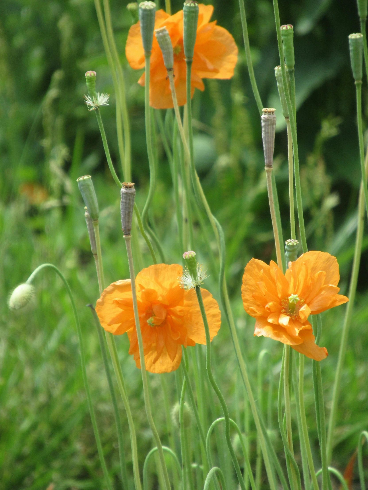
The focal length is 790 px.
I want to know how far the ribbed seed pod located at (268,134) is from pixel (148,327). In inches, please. 3.8 inches
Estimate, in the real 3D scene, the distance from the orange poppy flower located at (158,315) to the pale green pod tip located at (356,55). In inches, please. 5.4 inches
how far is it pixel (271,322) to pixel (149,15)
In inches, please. 4.9 inches
